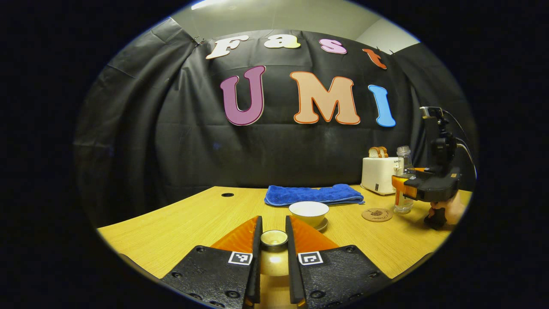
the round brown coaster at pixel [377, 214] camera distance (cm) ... 26.4
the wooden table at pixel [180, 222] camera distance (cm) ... 24.1
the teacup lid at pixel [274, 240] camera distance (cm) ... 10.1
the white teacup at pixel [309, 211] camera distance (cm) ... 26.8
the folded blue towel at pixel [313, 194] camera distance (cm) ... 43.4
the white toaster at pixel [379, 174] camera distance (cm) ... 41.1
